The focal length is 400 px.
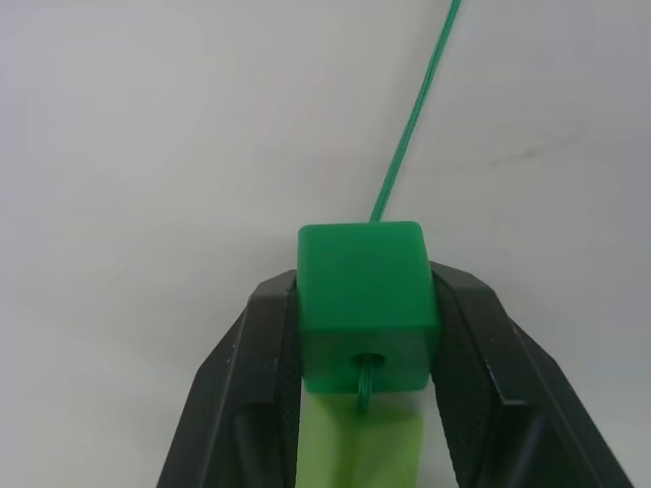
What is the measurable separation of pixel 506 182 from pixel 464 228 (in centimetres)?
1.8

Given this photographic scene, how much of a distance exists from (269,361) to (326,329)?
0.02 metres

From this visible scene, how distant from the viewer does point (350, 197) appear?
116 millimetres

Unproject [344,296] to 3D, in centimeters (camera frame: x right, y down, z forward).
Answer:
(0.4, 1.0, 7.9)

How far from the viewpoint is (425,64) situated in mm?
122

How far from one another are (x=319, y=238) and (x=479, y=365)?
0.04 metres

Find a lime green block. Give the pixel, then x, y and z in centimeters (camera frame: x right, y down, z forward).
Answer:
(361, 451), at (0.8, 4.6, 8.7)

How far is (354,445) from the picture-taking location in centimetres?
8.8

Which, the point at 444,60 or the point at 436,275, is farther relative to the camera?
the point at 444,60

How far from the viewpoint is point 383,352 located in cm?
8.1

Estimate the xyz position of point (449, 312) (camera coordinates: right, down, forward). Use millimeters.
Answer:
(23, 13, 74)

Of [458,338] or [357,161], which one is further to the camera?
[357,161]

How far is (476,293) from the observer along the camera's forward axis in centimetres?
7.4

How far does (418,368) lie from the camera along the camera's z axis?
84 millimetres

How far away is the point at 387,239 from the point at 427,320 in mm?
20

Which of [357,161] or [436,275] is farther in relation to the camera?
[357,161]

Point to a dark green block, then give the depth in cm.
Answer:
(365, 304), 7.8 cm

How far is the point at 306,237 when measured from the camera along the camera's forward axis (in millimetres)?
87

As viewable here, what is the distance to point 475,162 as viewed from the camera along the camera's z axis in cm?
11.5
